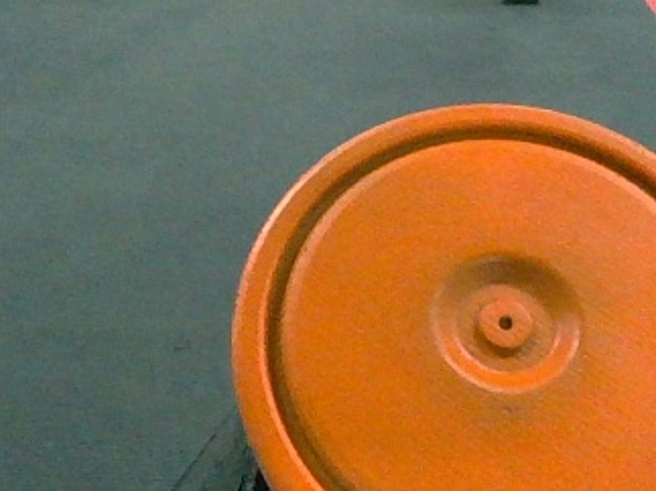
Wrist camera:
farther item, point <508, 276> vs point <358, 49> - point <358, 49>
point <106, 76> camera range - 70.8 centimetres
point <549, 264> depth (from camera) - 6.7 centimetres
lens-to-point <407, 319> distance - 6.6 centimetres
